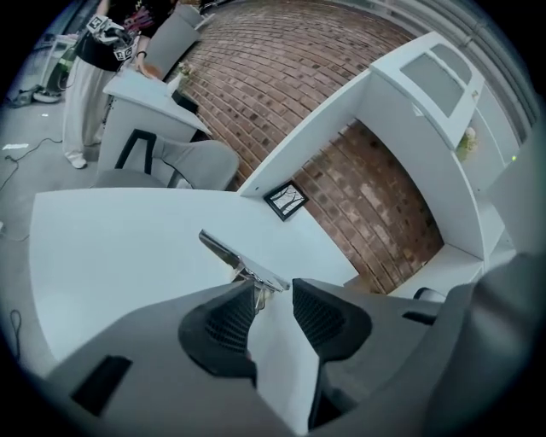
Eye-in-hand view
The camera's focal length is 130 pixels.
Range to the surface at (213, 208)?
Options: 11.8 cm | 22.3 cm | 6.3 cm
22.3 cm
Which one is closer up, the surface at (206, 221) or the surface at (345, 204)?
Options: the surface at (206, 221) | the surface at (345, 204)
the surface at (206, 221)
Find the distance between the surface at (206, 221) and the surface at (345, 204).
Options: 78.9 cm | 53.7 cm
53.7 cm
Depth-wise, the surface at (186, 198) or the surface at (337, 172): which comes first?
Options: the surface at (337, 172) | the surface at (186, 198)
the surface at (186, 198)
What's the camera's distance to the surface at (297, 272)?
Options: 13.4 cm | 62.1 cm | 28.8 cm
28.8 cm
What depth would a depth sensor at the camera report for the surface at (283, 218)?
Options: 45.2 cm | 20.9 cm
45.2 cm
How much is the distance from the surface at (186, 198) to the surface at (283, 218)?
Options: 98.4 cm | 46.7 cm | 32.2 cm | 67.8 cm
32.2 cm
